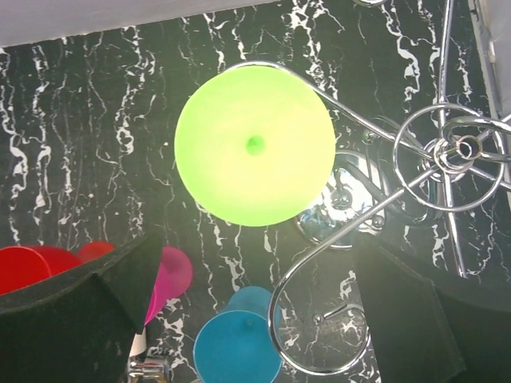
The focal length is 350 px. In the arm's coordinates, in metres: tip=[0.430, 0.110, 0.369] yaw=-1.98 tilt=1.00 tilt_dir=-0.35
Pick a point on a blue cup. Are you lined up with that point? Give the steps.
Blue cup: pixel (237, 358)
Where the gripper would land if lowered straight down: (278, 237)
Gap right in the image ≈ -0.042 m
Gap up in the image ≈ -0.127 m
Image right, in the arm's axes = (cos(yaw), sin(yaw)) = (cos(-1.98), sin(-1.98)) = (-0.398, -0.917)
Image up, in the arm's axes = (-sin(yaw), cos(yaw)) = (0.917, -0.398)
Move = gap right * image right + gap up * image up = -0.042 * (-0.398, -0.917) + (-0.127) * (0.917, -0.398) = (-0.100, 0.089) m
Goal = tip + move = (0.430, 0.110) + (-0.100, 0.089) = (0.330, 0.199) m
Length of the move = sqrt((-0.100)^2 + 0.089^2) = 0.134 m
Lined up (within 0.02 m)? 0.134 >= 0.02, so no
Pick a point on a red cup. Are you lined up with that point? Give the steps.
Red cup: pixel (18, 266)
Where the gripper would land if lowered straight down: (278, 237)
Gap right in the image ≈ -0.279 m
Gap up in the image ≈ -0.030 m
Image right, in the arm's axes = (cos(yaw), sin(yaw)) = (cos(-1.98), sin(-1.98)) = (-0.398, -0.917)
Image up, in the arm's axes = (-sin(yaw), cos(yaw)) = (0.917, -0.398)
Move = gap right * image right + gap up * image up = -0.279 * (-0.398, -0.917) + (-0.030) * (0.917, -0.398) = (0.084, 0.268) m
Goal = tip + move = (0.430, 0.110) + (0.084, 0.268) = (0.514, 0.378) m
Length of the move = sqrt(0.084^2 + 0.268^2) = 0.281 m
Lined up (within 0.02 m)? 0.281 >= 0.02, so no
